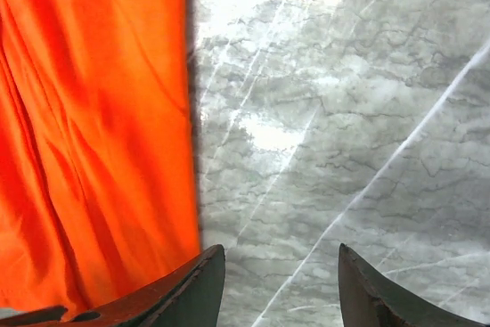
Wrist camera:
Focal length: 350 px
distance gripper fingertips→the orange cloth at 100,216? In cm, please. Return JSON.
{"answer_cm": 14.1}
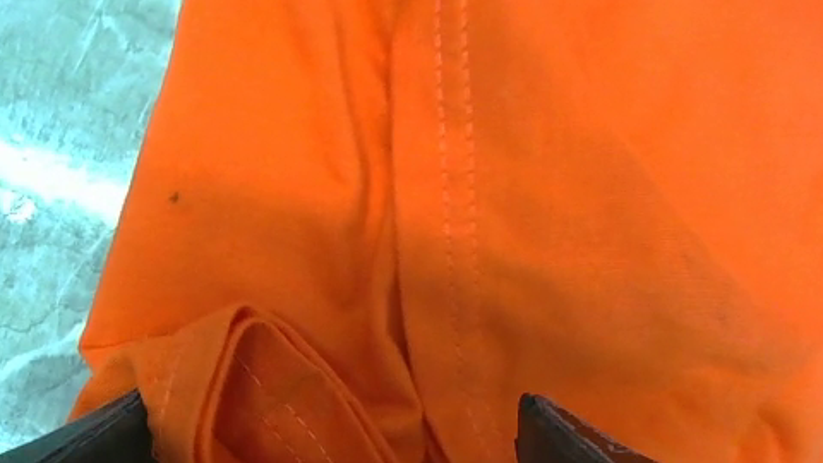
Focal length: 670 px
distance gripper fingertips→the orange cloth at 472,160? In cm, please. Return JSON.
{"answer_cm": 6.3}
